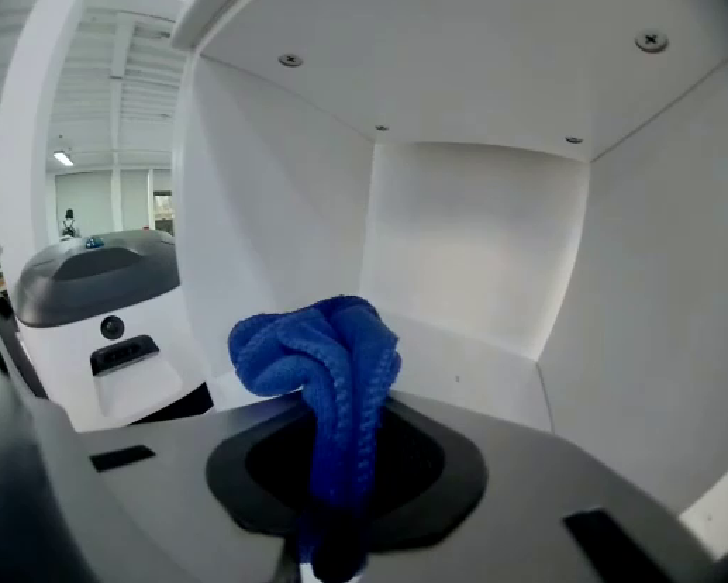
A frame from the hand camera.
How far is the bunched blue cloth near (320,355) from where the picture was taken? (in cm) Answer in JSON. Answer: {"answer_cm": 8.9}
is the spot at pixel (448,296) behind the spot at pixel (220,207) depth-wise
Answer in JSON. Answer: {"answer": true}
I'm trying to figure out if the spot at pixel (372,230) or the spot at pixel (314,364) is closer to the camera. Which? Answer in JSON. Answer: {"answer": "spot at pixel (314,364)"}
